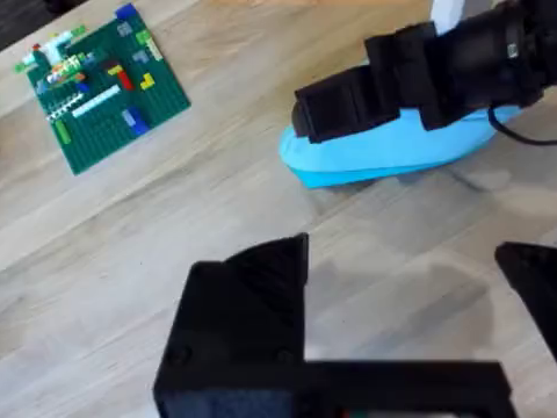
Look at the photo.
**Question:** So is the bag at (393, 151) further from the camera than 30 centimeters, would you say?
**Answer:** yes

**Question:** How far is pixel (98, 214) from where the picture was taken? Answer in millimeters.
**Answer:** about 506 millimeters

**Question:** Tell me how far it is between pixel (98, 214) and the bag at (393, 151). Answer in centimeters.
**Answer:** about 34.1 centimeters

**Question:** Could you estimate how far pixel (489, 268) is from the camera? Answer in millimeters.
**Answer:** about 415 millimeters

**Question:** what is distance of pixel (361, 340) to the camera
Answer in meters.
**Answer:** about 0.423 meters

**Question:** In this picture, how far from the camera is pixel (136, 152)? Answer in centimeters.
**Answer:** about 51.4 centimeters

